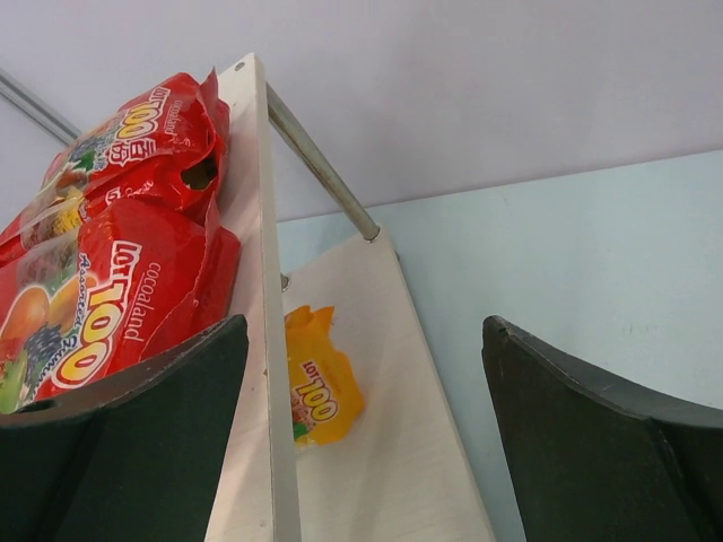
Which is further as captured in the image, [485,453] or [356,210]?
[356,210]

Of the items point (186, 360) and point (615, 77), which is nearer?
point (186, 360)

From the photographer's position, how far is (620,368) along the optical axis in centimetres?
43.9

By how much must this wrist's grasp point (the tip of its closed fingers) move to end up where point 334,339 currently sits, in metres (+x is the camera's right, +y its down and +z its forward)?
(-0.039, 0.067, 0.415)

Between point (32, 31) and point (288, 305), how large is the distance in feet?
1.747

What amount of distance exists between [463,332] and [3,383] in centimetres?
45.2

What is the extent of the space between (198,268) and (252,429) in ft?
0.270

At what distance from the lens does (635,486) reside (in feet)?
0.214

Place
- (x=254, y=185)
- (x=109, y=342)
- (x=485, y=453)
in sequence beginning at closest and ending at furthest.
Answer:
(x=109, y=342)
(x=254, y=185)
(x=485, y=453)

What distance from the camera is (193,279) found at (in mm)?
204

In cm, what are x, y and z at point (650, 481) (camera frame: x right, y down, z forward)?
(4.0, 2.9, 6.2)

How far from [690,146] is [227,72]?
53.6 cm

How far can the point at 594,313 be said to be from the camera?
0.482 m

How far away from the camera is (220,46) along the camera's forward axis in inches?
22.30

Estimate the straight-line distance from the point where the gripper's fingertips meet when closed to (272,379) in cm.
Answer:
6.5

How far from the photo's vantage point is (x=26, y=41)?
2.100 feet

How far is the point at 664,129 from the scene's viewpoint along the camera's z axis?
51.1 cm

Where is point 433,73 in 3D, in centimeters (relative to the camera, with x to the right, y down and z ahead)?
(8.0, -24.0, 52.7)

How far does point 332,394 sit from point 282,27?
428 mm

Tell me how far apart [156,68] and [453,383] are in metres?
0.593

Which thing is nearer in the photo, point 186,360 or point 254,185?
point 186,360

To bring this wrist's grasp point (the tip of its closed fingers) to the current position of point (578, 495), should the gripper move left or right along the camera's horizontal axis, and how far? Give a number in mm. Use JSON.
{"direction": "right", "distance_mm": 41}

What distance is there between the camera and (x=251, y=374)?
0.196m

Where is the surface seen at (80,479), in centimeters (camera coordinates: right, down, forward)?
(-4.1, 3.0, 6.3)

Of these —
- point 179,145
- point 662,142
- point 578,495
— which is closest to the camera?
point 578,495

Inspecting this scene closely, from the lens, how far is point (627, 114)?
0.507m

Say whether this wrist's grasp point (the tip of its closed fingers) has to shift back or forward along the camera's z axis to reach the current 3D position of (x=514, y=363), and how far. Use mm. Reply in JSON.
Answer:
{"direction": "back", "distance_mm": 33}
